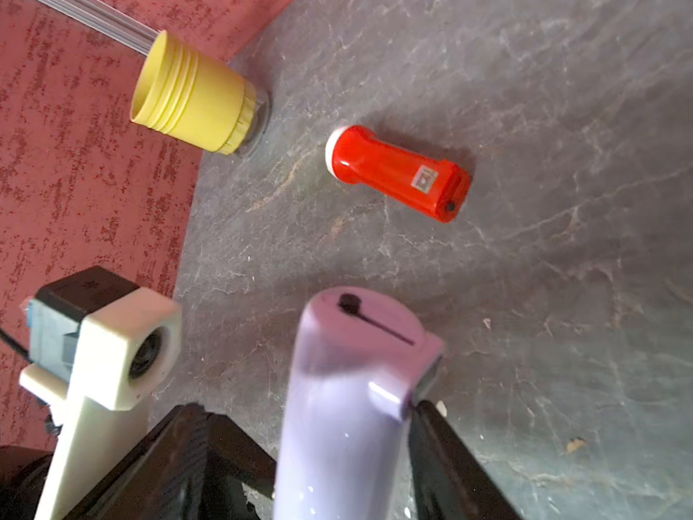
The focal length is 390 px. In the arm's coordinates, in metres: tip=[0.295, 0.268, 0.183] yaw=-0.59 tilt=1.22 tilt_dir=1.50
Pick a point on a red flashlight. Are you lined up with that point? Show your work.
Red flashlight: pixel (399, 172)
Spot straight below the gripper: (595, 428)
Gap right in the picture ≈ -0.067 m
Gap up in the picture ≈ 0.152 m
Picture right, in the arm's axes = (cos(yaw), sin(yaw)) = (cos(-0.59), sin(-0.59)) = (0.831, -0.556)
Picture up, in the arm's axes = (-sin(yaw), cos(yaw)) = (0.556, 0.831)
Move = gap right · picture right + gap up · picture up = -0.067 · (0.831, -0.556) + 0.152 · (0.556, 0.831) = (0.029, 0.164) m
New position = tip + move = (0.295, 0.268) + (0.029, 0.164) = (0.324, 0.432) m
Length of the move = √(0.029² + 0.164²) = 0.167 m
Lined up (within 0.02 m)? 0.167 ≥ 0.02, so no
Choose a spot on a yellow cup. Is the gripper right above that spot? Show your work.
Yellow cup: pixel (194, 110)
Spot straight below the gripper: (595, 428)
Gap right in the picture ≈ -0.297 m
Gap up in the picture ≈ 0.320 m
Picture right, in the arm's axes = (cos(yaw), sin(yaw)) = (cos(-0.59), sin(-0.59)) = (0.831, -0.556)
Picture up, in the arm's axes = (-sin(yaw), cos(yaw)) = (0.556, 0.831)
Move = gap right · picture right + gap up · picture up = -0.297 · (0.831, -0.556) + 0.320 · (0.556, 0.831) = (-0.069, 0.431) m
New position = tip + move = (0.295, 0.268) + (-0.069, 0.431) = (0.226, 0.699) m
Length of the move = √((-0.069)² + 0.431²) = 0.436 m
Lined up (within 0.02 m)? 0.436 ≥ 0.02, so no
